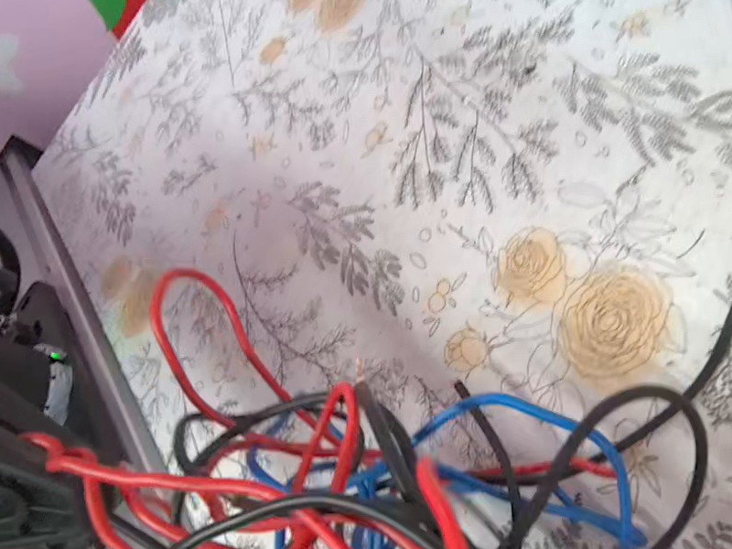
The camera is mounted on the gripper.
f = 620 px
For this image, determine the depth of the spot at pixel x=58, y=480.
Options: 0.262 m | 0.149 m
0.149 m
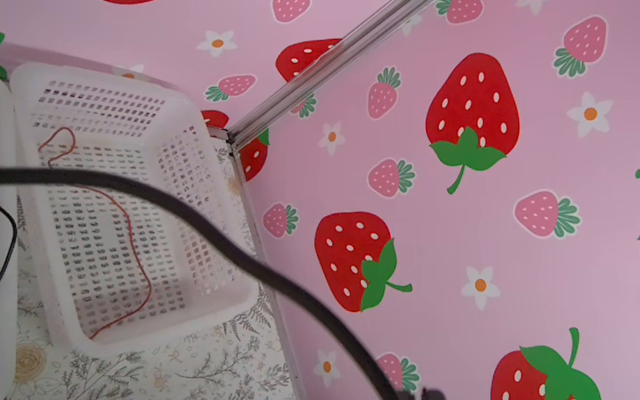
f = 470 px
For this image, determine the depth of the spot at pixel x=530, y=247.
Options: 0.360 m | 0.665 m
0.665 m
